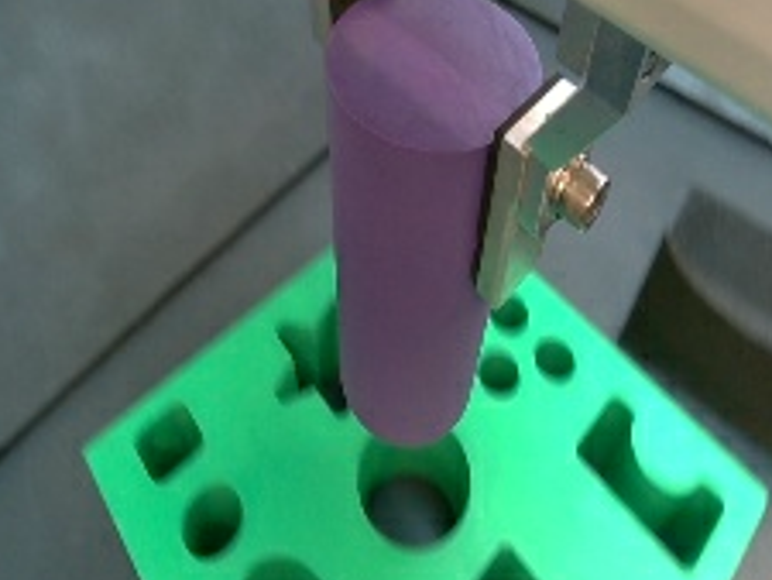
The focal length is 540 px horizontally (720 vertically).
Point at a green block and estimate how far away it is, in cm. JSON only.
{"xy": [588, 554], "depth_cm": 23.7}
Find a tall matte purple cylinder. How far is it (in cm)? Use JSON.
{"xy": [420, 77], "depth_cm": 11.8}
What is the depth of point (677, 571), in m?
0.233
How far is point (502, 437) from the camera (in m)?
0.264
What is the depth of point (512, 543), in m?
0.238
